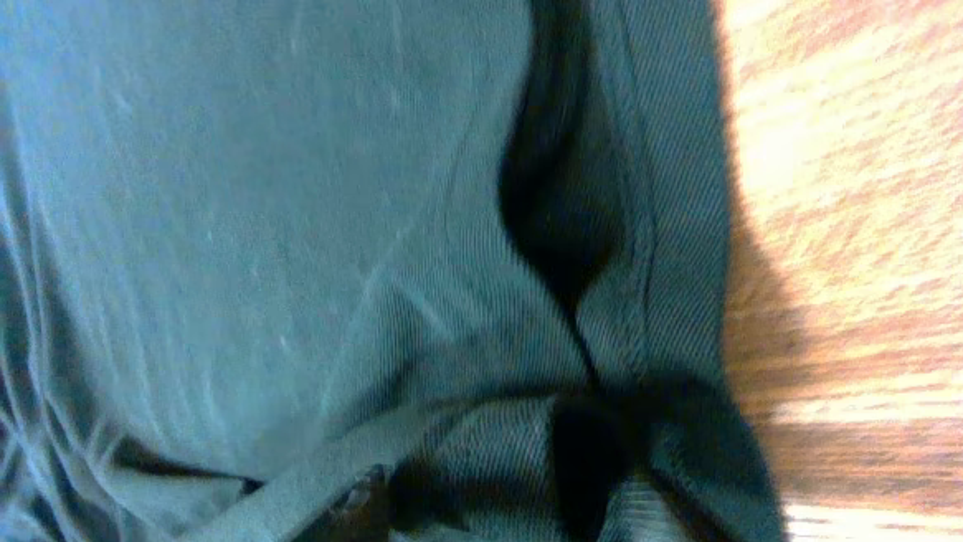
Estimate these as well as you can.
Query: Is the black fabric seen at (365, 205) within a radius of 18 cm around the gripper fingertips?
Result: yes
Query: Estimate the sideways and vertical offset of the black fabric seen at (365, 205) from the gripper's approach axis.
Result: 4.1 cm to the left, 3.5 cm up
